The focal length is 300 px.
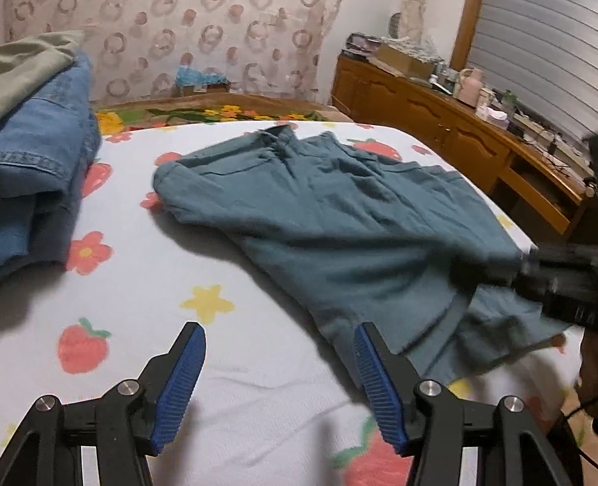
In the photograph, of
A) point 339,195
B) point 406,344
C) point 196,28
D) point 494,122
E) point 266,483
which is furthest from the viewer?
point 196,28

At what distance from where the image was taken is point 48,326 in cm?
12.9

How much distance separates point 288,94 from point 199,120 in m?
1.191

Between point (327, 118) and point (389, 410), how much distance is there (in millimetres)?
1419

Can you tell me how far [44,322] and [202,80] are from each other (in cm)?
191.4

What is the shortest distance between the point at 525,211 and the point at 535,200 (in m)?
0.373

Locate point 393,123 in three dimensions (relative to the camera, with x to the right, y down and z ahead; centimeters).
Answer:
(58.5, -73.3, 170.4)

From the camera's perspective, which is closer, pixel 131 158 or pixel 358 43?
pixel 131 158

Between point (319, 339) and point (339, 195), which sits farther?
point (339, 195)

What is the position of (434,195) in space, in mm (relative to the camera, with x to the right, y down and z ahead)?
(159, -57, 329)

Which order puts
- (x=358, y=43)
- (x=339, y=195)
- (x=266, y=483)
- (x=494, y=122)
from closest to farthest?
(x=266, y=483)
(x=339, y=195)
(x=494, y=122)
(x=358, y=43)

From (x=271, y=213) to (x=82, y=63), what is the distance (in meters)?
0.254

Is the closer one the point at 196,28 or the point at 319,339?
the point at 319,339

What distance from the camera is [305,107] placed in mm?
1402

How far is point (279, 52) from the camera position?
5.925 feet

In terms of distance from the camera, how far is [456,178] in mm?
369

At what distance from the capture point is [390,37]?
6.319ft

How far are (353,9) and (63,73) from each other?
2.345 metres

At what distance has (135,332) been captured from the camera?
145mm

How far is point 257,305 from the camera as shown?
0.178 meters

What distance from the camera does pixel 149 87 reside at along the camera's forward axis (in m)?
1.616

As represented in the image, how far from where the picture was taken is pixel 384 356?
8.9 cm

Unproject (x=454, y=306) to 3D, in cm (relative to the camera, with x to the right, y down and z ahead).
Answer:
(11.2, 4.4, 19.4)
